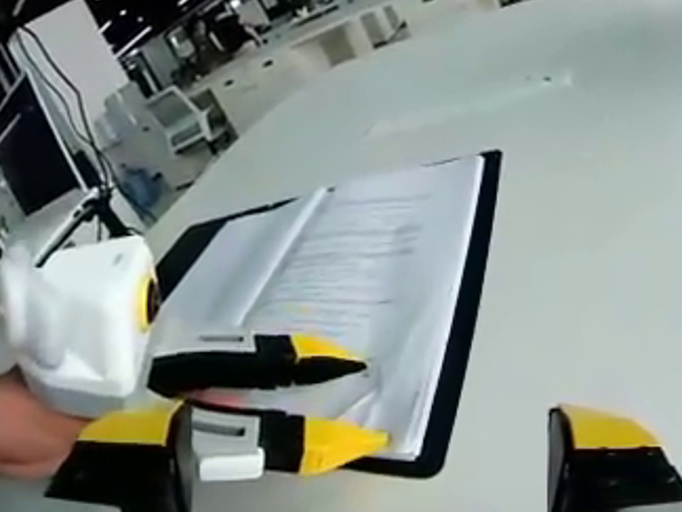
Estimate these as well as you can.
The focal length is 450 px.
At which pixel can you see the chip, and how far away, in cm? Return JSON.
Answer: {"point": null, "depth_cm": null}
